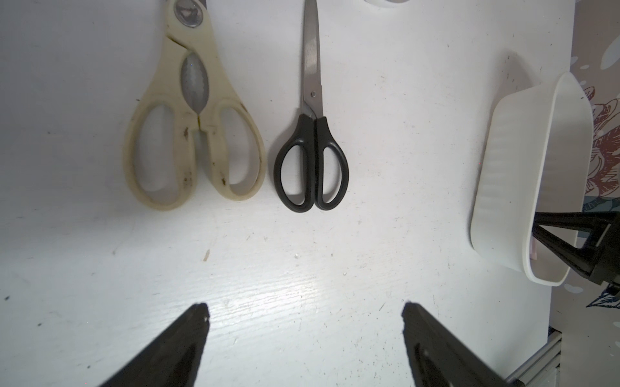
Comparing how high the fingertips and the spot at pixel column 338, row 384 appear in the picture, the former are higher.
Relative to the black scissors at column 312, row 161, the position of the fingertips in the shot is lower.
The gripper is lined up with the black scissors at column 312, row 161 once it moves 0 inches right and 1 inch up.
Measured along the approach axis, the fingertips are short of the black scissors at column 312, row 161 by 4 inches.
